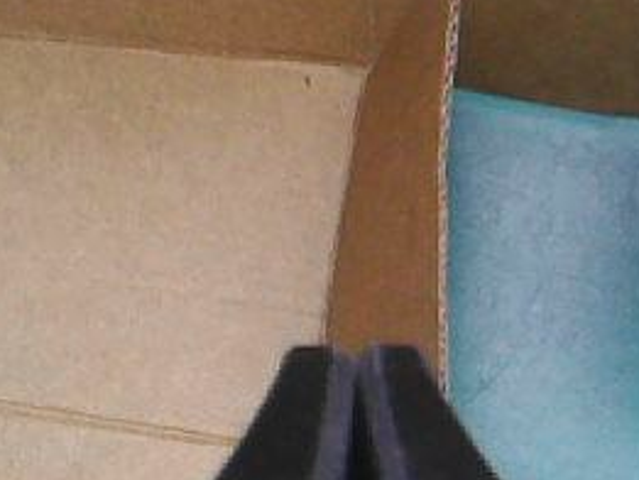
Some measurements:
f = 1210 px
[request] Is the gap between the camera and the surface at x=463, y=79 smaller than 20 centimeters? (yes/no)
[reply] No.
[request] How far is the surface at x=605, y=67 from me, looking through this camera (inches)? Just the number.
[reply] 12
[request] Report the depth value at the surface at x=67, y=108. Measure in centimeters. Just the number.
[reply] 32
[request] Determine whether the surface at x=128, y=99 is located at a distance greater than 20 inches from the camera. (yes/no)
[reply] No.
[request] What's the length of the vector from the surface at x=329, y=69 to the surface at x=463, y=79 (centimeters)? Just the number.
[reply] 4
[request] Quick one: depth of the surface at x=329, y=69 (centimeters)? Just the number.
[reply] 31
